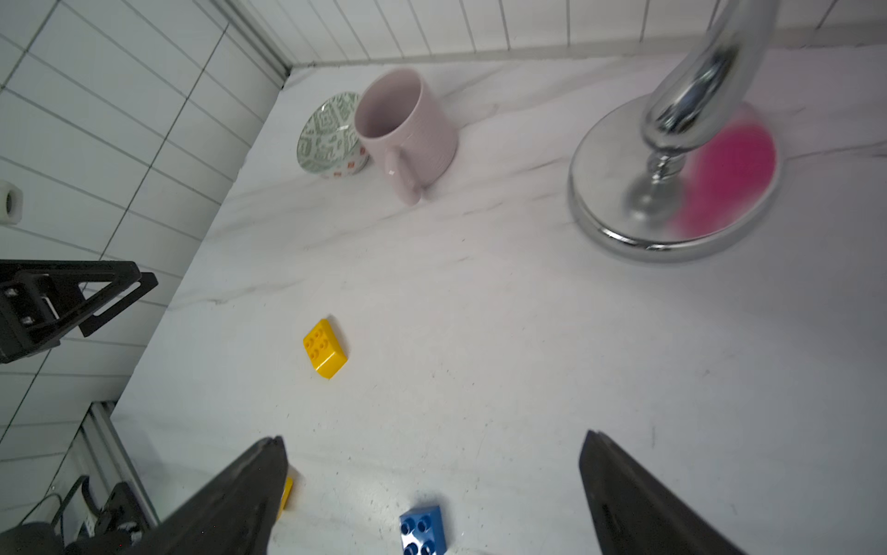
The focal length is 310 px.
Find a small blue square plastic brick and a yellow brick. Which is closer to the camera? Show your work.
Small blue square plastic brick: at (417, 528), depth ≈ 25.8 cm
Yellow brick: at (328, 357), depth ≈ 35.2 cm
Compare the depths: 25.8 < 35.2
Closer: small blue square plastic brick
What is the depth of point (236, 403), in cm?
41.3
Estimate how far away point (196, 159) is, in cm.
60.9
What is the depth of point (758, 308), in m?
0.23
